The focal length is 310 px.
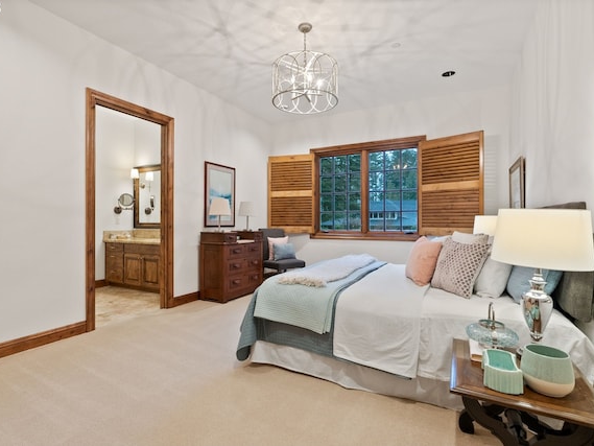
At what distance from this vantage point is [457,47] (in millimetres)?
3310

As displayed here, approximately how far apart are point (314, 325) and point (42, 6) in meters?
3.47

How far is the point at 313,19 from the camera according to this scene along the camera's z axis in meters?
2.78

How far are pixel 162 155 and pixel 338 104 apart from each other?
2.77 m

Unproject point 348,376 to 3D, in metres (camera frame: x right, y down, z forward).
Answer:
(0.34, 1.02, 2.07)

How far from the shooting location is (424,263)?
8.04 ft

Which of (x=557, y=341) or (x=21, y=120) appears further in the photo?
(x=21, y=120)

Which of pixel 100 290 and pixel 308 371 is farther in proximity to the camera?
pixel 100 290

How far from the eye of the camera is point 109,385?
201 centimetres

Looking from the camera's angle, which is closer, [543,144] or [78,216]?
[543,144]

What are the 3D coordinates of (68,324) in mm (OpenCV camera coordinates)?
(-2127, 940, 2817)

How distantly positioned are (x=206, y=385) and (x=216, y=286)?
84.1 inches

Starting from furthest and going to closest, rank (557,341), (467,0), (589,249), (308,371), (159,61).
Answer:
1. (159,61)
2. (467,0)
3. (308,371)
4. (557,341)
5. (589,249)

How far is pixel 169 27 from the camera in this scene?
2910mm

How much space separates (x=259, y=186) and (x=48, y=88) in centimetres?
329

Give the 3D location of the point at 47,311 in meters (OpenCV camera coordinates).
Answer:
(-2.21, 0.78, 2.68)

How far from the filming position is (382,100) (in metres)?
4.74

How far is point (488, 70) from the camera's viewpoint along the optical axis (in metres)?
3.82

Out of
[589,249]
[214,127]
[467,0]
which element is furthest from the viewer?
[214,127]

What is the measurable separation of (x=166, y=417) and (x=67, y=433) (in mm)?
474

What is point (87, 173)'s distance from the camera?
2.96m

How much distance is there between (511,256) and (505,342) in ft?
1.40

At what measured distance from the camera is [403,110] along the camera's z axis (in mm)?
4846
